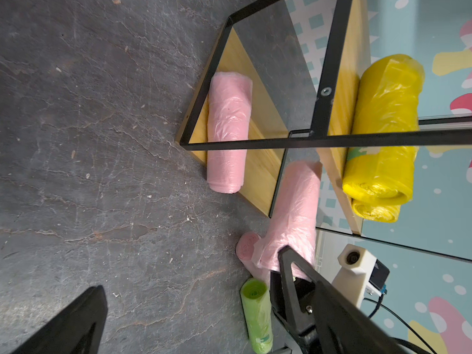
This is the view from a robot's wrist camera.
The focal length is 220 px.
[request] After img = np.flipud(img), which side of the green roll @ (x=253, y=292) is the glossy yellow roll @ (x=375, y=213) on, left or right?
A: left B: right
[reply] B
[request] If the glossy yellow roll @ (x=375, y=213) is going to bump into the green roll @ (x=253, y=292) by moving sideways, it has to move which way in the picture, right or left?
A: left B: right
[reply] A
